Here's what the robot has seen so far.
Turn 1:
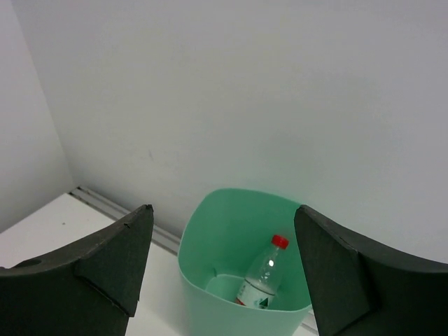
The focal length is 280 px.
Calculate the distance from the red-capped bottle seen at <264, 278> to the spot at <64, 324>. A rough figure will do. Roughly 19 inches in a straight line.
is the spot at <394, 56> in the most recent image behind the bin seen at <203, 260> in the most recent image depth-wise no
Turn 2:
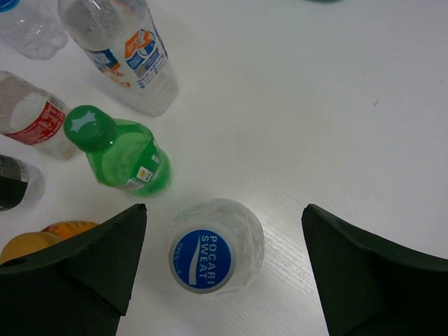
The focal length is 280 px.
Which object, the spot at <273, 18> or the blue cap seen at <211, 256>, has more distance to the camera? the spot at <273, 18>
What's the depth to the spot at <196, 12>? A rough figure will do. 16 inches, roughly.
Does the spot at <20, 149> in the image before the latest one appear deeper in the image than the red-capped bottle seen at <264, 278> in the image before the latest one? yes
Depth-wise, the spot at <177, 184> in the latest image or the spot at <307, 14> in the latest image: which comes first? The spot at <177, 184> in the latest image sits closer.
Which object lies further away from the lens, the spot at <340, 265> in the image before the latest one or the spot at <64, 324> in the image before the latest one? The spot at <340, 265> in the image before the latest one is further.
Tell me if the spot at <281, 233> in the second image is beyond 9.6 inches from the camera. yes
